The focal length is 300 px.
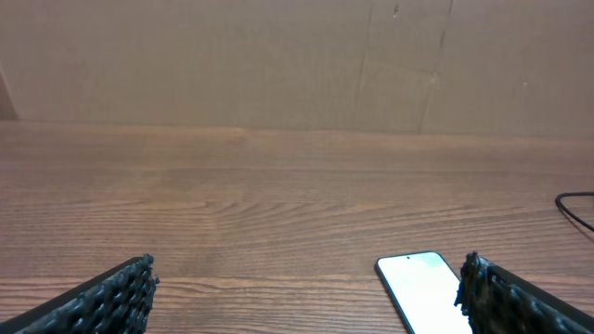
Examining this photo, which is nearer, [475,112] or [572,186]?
[572,186]

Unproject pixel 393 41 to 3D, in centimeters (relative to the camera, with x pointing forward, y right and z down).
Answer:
(55.8, 17.6, -23.5)

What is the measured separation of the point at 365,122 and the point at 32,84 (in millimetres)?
654

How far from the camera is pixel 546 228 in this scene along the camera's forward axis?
1.268 ft

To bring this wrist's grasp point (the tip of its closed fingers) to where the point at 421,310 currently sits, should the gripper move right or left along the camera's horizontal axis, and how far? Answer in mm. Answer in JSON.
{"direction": "right", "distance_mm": 113}

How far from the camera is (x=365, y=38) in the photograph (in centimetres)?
55.4

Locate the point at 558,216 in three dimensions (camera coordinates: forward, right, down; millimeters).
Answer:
(410, 357, 67)

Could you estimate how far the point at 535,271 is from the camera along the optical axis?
1.060 feet

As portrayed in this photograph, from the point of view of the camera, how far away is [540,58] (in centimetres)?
58.3

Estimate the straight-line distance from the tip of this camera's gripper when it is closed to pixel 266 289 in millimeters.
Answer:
211

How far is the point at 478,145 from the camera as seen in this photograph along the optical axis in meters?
0.60

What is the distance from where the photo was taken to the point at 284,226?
0.37 metres

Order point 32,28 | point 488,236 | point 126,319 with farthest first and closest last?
point 32,28, point 488,236, point 126,319

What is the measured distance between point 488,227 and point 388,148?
0.23 metres

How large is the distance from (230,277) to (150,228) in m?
0.12

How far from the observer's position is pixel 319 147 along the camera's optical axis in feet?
1.83

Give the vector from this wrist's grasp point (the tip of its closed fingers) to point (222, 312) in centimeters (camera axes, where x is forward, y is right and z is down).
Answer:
(16.9, -6.6, 9.4)

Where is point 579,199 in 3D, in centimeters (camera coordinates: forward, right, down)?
(44.8, 42.3, 4.9)

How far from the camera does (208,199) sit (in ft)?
1.32

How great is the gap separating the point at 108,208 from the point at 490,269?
41.6 cm

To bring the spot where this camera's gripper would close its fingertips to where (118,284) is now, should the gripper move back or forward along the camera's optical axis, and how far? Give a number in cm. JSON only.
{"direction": "back", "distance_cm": 2.2}

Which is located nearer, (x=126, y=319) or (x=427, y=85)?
(x=126, y=319)

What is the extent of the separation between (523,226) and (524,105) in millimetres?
366

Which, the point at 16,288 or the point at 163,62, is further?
the point at 163,62

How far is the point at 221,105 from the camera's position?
602 mm

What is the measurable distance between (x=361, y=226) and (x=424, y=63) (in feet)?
1.25

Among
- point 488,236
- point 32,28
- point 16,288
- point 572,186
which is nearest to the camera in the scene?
point 16,288
